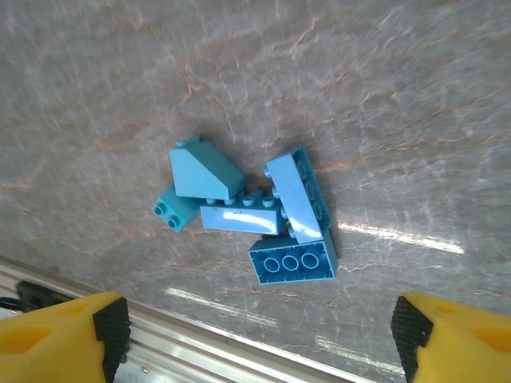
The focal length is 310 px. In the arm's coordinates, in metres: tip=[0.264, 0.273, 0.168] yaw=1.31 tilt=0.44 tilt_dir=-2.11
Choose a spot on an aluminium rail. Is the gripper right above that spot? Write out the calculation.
Aluminium rail: at (200, 345)
Going straight down, the gripper lands at: (346, 174)
Error right in the image ≈ -0.142 m
Error up in the image ≈ -0.218 m
Image right, in the arm's axes = (cos(yaw), sin(yaw)) = (cos(1.31), sin(1.31)) = (0.258, 0.966)
Image up, in the arm's axes = (-sin(yaw), cos(yaw)) = (-0.966, 0.258)
Move = error right × image right + error up × image up = -0.142 × (0.258, 0.966) + (-0.218) × (-0.966, 0.258) = (0.174, -0.193) m
Target = tip + move = (0.264, 0.273) + (0.174, -0.193) = (0.438, 0.080) m
Length of the move = √(0.174² + (-0.193)²) = 0.260 m
Lined up (within 0.02 m)? 0.260 ≥ 0.02, so no
